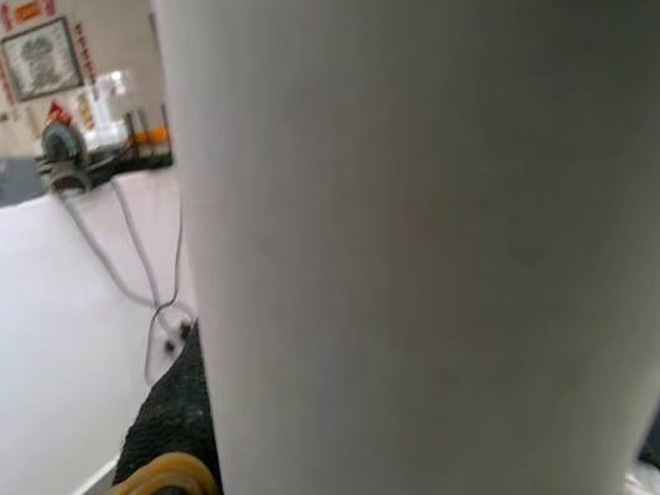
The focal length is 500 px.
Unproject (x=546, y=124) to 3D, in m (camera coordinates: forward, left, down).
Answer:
(0.043, -0.018, -0.010)

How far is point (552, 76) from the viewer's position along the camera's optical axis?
1.66 inches

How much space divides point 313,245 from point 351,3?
0.86 inches

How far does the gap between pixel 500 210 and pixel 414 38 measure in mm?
17

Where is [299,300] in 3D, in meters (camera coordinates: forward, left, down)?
(0.052, 0.003, 0.005)

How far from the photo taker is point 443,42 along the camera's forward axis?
1.64 inches

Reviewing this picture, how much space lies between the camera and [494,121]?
4.3 cm

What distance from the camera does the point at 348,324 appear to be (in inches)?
2.03

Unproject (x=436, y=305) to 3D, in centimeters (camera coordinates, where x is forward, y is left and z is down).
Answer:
(5.0, -1.0, 0.6)

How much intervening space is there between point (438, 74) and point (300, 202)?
1.7 centimetres

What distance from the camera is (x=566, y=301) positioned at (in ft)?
0.163

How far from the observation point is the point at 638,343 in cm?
5.4

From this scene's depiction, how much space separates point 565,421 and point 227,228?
0.138ft

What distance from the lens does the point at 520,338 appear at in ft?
0.167

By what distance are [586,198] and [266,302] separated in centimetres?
3.2

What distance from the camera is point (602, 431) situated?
0.058 metres

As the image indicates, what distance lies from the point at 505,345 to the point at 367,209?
0.020 metres

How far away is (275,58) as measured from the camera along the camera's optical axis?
0.044 m
